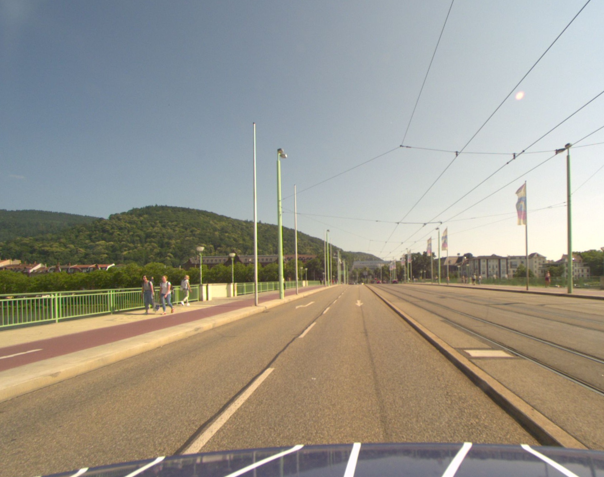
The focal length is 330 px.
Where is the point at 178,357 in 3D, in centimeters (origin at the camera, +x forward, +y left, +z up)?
(781, 276, -275)

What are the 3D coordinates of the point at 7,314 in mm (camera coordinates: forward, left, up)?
(10899, 8356, -2307)

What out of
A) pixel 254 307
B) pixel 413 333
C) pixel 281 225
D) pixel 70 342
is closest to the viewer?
pixel 413 333

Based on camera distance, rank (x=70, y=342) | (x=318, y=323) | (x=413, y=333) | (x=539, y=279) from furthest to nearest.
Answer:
(x=539, y=279)
(x=318, y=323)
(x=70, y=342)
(x=413, y=333)

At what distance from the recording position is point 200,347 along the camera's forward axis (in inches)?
346

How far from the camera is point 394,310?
14334 millimetres

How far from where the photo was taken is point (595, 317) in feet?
33.5

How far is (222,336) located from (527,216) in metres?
28.5

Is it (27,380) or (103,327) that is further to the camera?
(103,327)

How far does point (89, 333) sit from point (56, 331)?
60.0 inches

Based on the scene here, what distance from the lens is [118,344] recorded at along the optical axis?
875 cm

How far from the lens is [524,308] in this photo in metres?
12.6

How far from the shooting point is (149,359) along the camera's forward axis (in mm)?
7798

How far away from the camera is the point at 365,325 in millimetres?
10772

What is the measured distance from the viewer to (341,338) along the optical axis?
883cm

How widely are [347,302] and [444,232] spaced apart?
129 ft

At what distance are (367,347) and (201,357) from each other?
3773 millimetres

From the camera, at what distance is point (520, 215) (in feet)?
88.0

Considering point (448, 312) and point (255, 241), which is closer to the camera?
point (448, 312)

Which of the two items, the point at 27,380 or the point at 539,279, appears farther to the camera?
the point at 539,279

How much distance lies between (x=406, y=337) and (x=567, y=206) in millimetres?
21215

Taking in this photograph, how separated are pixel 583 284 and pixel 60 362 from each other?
113ft

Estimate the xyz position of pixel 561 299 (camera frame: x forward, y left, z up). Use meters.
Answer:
(17.93, -16.44, -3.74)
